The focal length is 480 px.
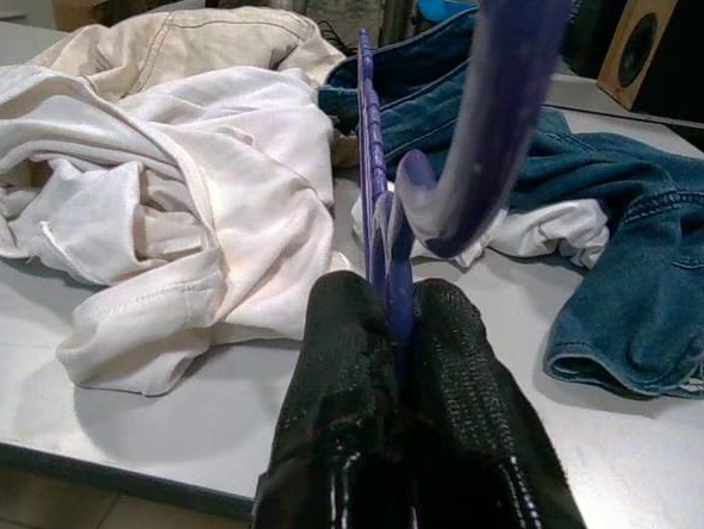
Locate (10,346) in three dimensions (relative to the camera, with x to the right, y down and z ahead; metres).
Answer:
(-0.153, 0.037, 0.215)

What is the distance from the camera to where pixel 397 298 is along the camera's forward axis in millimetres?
82

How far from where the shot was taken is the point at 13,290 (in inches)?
9.58

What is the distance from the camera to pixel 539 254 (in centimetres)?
31.5

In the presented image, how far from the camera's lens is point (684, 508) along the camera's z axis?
0.19 metres

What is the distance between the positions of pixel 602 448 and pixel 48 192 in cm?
30.3

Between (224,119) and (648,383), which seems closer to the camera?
(648,383)

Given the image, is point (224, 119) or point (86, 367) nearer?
point (86, 367)

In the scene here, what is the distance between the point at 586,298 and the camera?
26.3 cm

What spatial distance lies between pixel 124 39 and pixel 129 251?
29.0cm

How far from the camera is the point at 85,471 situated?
0.18 meters

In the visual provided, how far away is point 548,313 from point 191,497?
211 millimetres

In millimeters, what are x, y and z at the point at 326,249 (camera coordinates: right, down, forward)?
(-12, -7, 244)

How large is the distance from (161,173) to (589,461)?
0.817ft

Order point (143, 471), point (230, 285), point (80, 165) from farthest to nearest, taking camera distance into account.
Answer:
point (80, 165), point (230, 285), point (143, 471)

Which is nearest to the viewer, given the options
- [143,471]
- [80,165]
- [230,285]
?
[143,471]

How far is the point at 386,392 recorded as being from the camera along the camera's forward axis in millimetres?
61

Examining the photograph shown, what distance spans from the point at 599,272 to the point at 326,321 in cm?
24.4

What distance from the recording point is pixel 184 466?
0.587ft

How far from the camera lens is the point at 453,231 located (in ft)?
0.18

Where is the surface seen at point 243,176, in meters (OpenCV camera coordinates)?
(-0.057, -0.046, 0.253)

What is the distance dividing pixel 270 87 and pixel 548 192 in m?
0.21

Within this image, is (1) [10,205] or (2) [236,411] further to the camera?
(1) [10,205]
